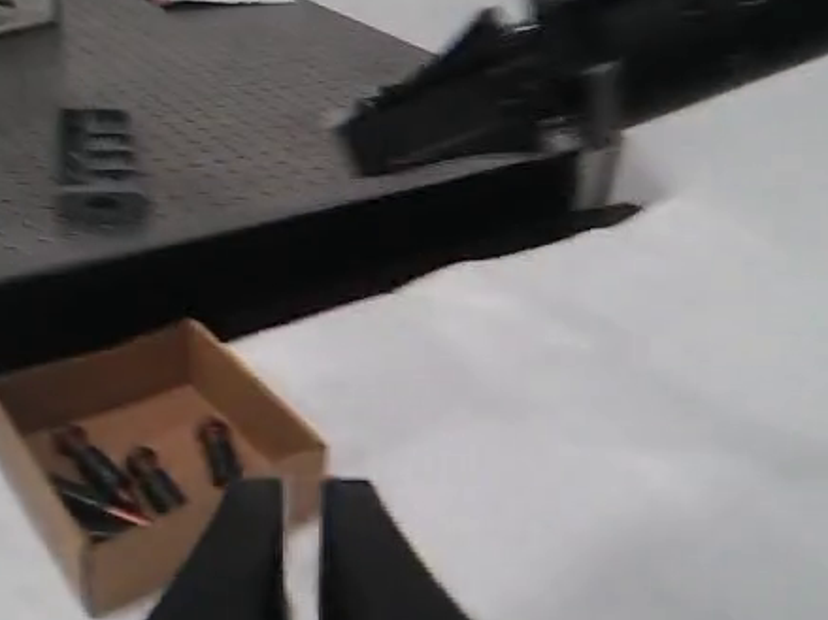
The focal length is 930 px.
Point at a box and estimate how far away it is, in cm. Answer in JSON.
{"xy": [148, 391], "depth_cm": 62.4}
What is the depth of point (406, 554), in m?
0.095
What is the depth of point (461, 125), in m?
0.340
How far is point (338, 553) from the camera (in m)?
0.095
